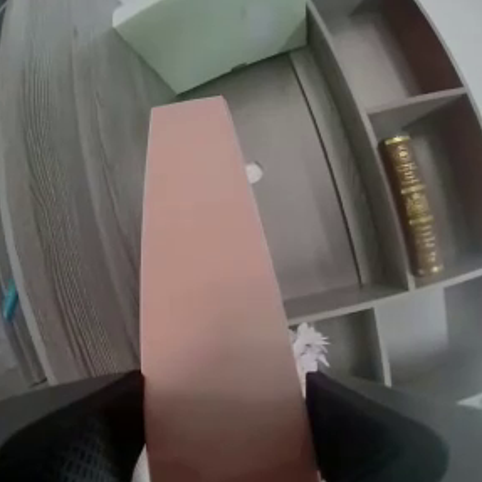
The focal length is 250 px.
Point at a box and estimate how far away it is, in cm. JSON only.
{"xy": [204, 296], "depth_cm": 10.1}
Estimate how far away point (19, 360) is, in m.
0.46
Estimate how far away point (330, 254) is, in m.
0.51
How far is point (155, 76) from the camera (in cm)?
44.3
